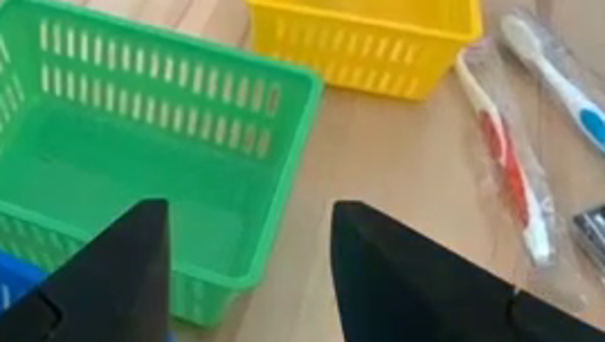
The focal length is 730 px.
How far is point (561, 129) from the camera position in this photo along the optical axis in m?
0.40

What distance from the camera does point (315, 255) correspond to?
1.062 ft

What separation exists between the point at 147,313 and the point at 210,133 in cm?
26.6

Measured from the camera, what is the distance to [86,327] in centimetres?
6.7

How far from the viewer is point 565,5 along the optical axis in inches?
18.68

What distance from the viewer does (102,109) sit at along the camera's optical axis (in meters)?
0.35

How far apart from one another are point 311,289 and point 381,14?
0.645 feet

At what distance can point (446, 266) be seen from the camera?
0.09 m

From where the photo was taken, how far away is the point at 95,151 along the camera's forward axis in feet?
1.10

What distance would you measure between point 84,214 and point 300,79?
0.11 meters

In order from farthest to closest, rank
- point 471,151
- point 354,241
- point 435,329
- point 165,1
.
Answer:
point 165,1 > point 471,151 > point 354,241 > point 435,329

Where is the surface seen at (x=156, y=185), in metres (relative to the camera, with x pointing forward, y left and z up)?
(0.329, 0.067, -0.007)

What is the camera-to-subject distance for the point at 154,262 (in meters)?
0.09

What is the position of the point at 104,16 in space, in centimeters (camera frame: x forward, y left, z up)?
(31.9, 9.0, 7.0)

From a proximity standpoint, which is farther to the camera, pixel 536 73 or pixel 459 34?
pixel 536 73

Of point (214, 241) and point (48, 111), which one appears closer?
point (214, 241)

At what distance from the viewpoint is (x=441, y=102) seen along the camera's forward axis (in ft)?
1.31

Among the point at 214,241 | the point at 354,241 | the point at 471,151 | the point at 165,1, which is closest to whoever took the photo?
the point at 354,241

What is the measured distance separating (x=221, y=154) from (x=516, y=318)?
280 mm

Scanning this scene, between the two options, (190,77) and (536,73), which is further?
(536,73)

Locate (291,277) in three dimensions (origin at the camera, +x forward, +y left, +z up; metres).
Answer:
(0.314, 0.006, -0.044)

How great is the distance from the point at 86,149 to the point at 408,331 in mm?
277
